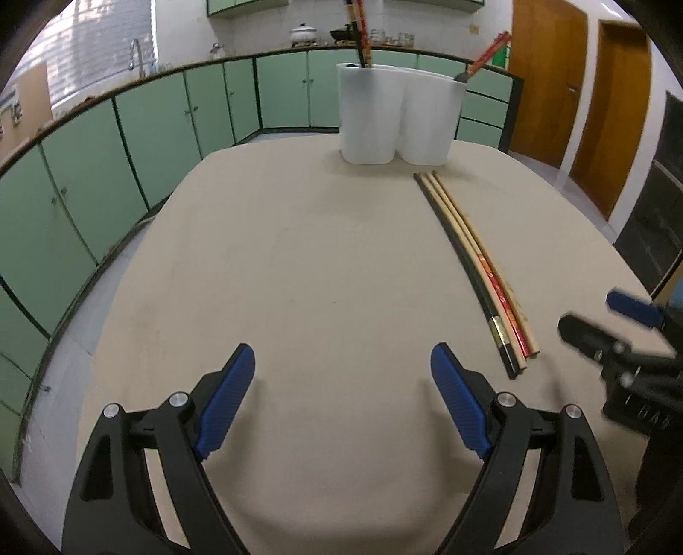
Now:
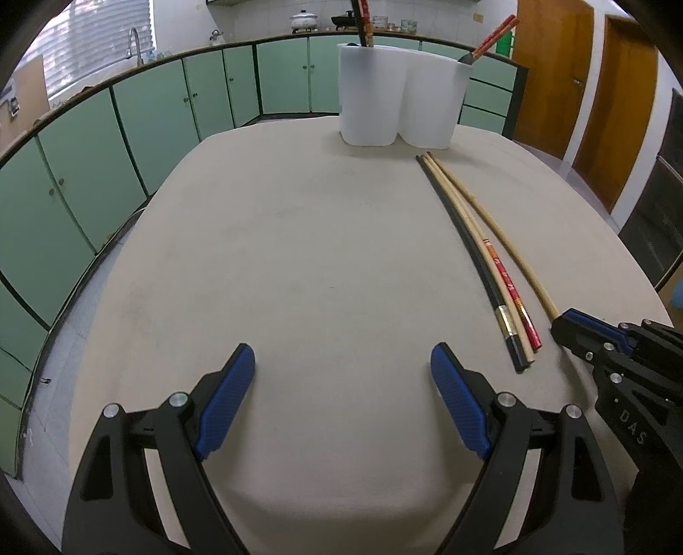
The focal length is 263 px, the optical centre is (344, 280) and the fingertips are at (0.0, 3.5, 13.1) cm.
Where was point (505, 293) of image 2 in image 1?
[498, 304]
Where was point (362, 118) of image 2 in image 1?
[361, 137]
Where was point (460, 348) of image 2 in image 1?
[457, 351]
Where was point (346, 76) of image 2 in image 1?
[346, 96]
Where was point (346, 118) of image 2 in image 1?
[346, 137]
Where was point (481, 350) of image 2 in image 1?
[475, 357]
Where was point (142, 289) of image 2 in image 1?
[147, 300]
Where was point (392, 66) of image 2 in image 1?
[390, 86]
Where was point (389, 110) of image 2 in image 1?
[387, 129]
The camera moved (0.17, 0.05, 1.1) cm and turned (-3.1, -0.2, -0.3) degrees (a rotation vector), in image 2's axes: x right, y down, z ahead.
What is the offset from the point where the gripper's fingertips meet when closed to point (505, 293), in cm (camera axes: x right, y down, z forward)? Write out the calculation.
Match in image 1: (498, 304)
Lens distortion: too large to triangulate
Estimated depth ≈ 14.4 cm
Right of the camera ≈ 10.2 cm
Down from the camera ≈ 0.8 cm
From the fingertips = (right, down, depth) - fingertips = (10.2, 0.8, 14.4) - (0.0, 3.5, 13.1) = (10.2, -2.7, 1.3) cm
Between the fingers? no
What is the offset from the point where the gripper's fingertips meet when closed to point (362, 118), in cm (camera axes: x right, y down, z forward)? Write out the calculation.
Match in image 1: (361, 137)
Lens distortion: too large to triangulate
Estimated depth ≈ 25.1 cm
Right of the camera ≈ 2.0 cm
Down from the camera ≈ -17.9 cm
From the fingertips = (right, down, depth) - fingertips = (2.0, -17.9, 25.1) - (0.0, 3.5, 13.1) = (2.0, -21.4, 12.0) cm
Between the fingers? no
